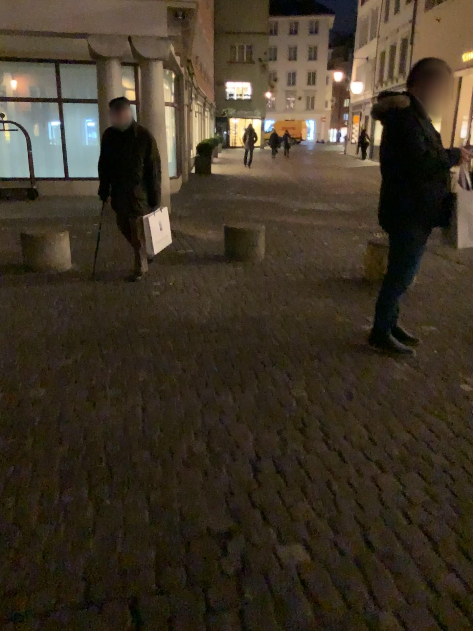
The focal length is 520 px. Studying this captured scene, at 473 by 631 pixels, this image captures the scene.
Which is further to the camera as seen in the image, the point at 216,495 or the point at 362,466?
the point at 362,466

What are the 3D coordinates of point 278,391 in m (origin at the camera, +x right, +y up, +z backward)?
(0.24, -0.46, -2.85)

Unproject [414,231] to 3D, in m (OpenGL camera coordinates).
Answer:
(1.08, 0.47, -3.15)

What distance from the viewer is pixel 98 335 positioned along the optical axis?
12.1ft

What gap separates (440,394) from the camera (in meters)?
2.83

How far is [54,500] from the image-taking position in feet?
6.46

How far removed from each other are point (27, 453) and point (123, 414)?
1.63 feet

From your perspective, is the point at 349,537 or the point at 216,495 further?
the point at 216,495

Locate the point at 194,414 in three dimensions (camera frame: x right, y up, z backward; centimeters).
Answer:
(-21, -53, -261)

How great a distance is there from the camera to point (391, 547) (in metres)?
1.74

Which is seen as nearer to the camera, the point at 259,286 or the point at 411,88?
the point at 411,88

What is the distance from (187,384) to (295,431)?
2.45 feet

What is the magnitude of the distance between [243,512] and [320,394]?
1.06m

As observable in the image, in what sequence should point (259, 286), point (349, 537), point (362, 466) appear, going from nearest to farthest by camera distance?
1. point (349, 537)
2. point (362, 466)
3. point (259, 286)

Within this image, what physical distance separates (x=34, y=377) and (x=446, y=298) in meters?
3.40

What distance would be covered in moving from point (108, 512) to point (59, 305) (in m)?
2.78

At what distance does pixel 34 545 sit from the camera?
1.75m

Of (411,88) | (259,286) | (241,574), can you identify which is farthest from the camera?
(259,286)

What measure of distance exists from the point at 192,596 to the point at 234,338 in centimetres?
221

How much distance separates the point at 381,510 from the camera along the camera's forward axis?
6.33 ft

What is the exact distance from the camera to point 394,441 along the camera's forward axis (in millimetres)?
2389

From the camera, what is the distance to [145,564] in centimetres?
166

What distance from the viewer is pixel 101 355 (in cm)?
334
